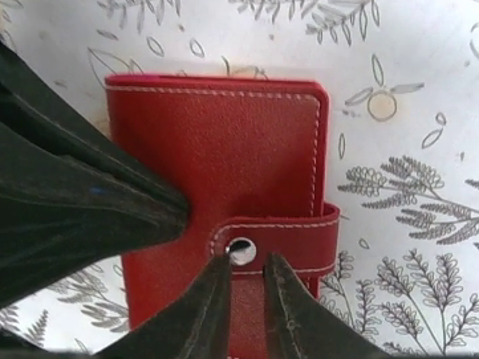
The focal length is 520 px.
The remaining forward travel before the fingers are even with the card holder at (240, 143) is 4 centimeters.
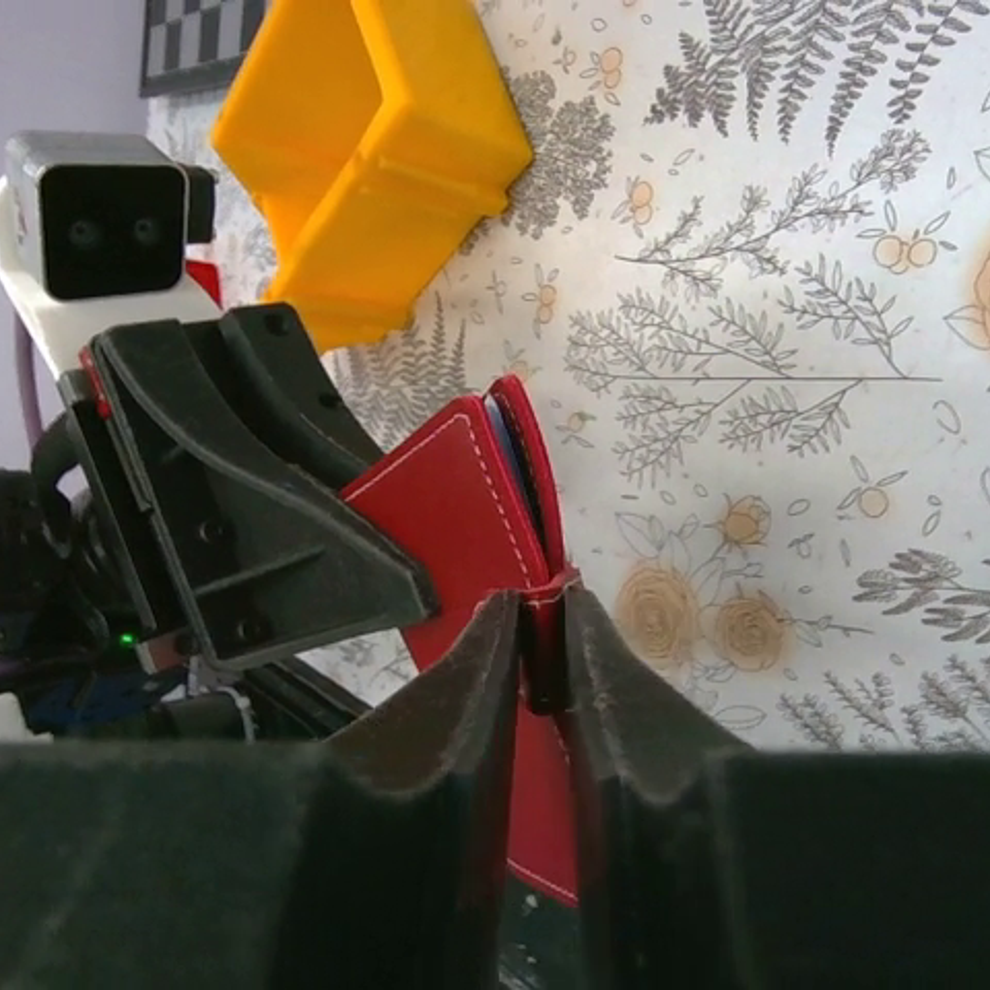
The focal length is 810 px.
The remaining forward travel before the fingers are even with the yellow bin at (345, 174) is 23 centimeters.
